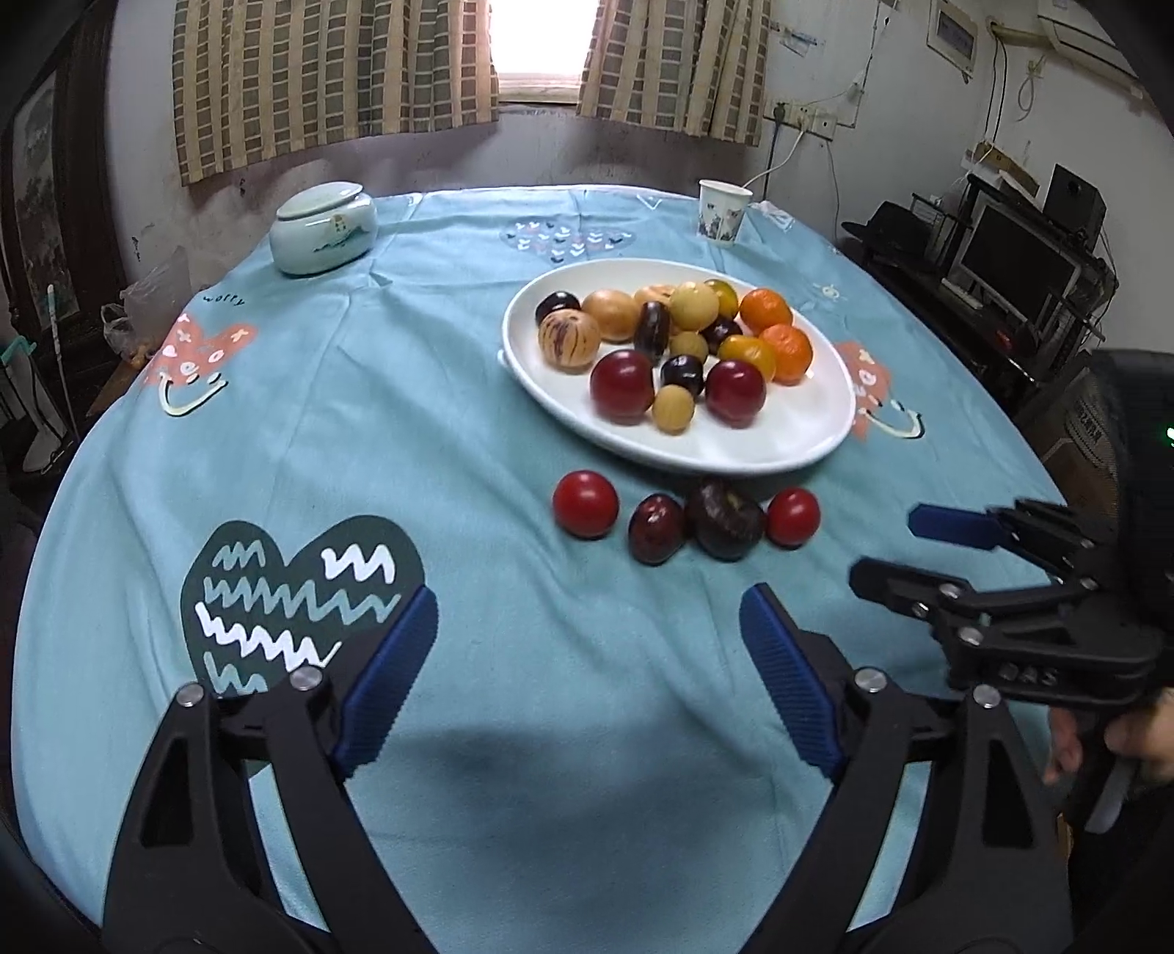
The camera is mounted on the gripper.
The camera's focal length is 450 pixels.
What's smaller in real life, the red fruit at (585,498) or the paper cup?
The red fruit
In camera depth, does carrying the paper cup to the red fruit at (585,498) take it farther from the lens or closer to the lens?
Closer
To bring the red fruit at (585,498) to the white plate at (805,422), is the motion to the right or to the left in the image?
Right
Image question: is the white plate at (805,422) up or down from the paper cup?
Down
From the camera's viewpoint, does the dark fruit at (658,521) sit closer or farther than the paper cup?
Closer
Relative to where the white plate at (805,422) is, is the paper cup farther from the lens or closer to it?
Farther
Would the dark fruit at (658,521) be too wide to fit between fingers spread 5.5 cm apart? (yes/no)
No
